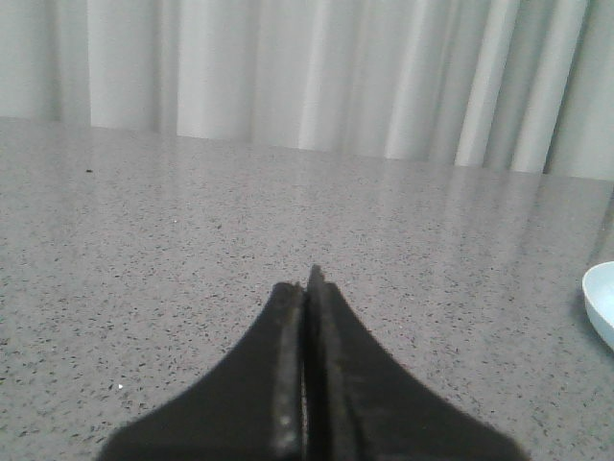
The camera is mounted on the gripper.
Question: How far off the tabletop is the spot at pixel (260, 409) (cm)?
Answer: Approximately 11.3 centimeters.

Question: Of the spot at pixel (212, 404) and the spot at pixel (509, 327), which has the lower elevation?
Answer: The spot at pixel (509, 327).

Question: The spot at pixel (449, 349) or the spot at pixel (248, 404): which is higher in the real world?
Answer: The spot at pixel (248, 404).

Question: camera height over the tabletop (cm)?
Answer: Approximately 16.2 centimeters.

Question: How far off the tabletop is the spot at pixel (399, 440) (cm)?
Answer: Approximately 11.5 centimeters.

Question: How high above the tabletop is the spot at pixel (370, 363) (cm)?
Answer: Approximately 11.0 centimeters.

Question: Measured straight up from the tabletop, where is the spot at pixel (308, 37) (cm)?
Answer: Approximately 15.5 centimeters.

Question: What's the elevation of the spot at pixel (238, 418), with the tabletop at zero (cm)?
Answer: Approximately 11.3 centimeters.

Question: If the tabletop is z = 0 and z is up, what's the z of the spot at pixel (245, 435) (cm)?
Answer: Approximately 11.5 centimeters.

